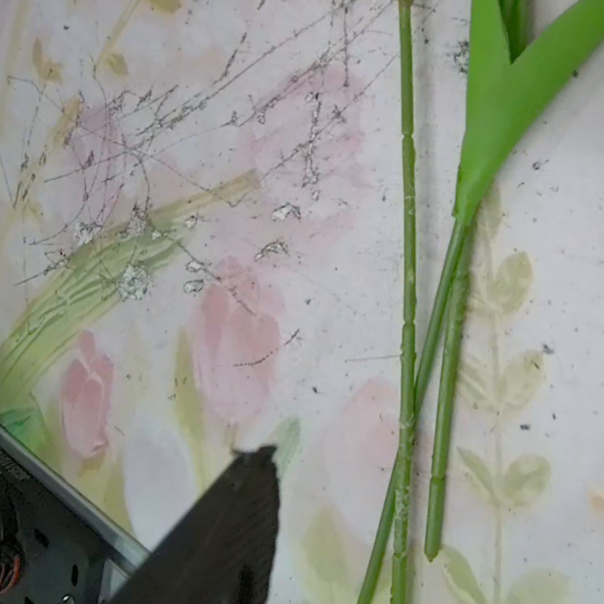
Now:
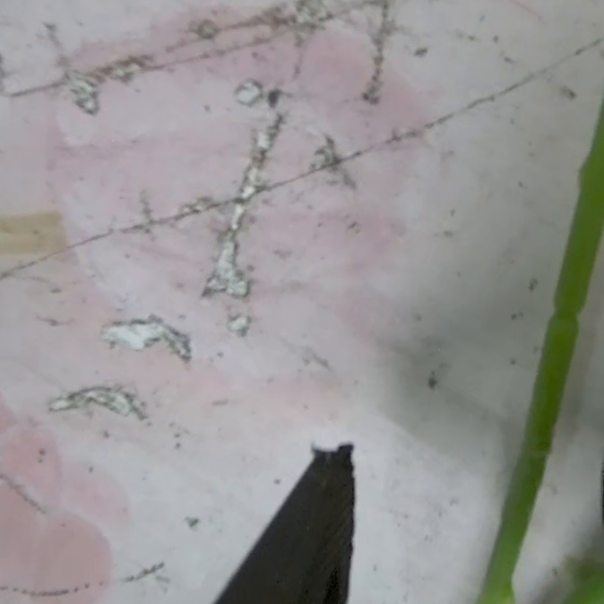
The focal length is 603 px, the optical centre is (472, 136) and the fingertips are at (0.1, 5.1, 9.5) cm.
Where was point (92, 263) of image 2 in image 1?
[266, 185]
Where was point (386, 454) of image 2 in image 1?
[373, 240]
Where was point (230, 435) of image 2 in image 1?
[317, 250]
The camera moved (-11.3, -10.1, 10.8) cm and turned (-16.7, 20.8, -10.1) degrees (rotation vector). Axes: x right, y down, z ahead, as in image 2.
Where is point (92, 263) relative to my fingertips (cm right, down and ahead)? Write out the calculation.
Same point in image 1: (266, 185)
Lens distortion: small
Corrected for the turn = (266, 185) rotated by (16.7, -20.8, 10.1) degrees = (-30, -74)
Parallax in y = -74 − 263 = -337 px
Pixels from centre = -74 − 136 = -210 px
Depth = (focal length × move down − pixels from centre × move ahead) / parallax = (603 × (-10.1) − (-210) × 10.8) / (-337) = (-6090.3 − (-2268)) / (-337) = -3822.3 / (-337) = 11.3 cm
Right of the camera ≈ -7.1 cm
Down from the camera ≈ 2.2 cm
From the fingertips = (right, down, depth) − fingertips = (-7.1, 2.2, 11.3) − (0.1, 5.1, 9.5) = (-7.2, -2.9, 1.8) cm
Between the fingers? no
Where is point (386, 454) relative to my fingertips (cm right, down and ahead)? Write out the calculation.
Same point in image 1: (373, 240)
Lens distortion: small
Corrected for the turn = (373, 240) rotated by (16.7, -20.8, 10.1) degrees = (119, 21)
Parallax in y = 21 − 454 = -433 px
Pixels from centre = 21 − 136 = -115 px
Depth = (focal length × move down − pixels from centre × move ahead) / parallax = (603 × (-10.1) − (-115) × 10.8) / (-433) = (-6090.3 − (-1242)) / (-433) = -4848.3 / (-433) = 11.2 cm
Right of the camera ≈ -1.6 cm
Down from the camera ≈ 5.5 cm
From the fingertips = (right, down, depth) − fingertips = (-1.6, 5.5, 11.2) − (0.1, 5.1, 9.5) = (-1.7, 0.4, 1.7) cm
Between the fingers? maybe
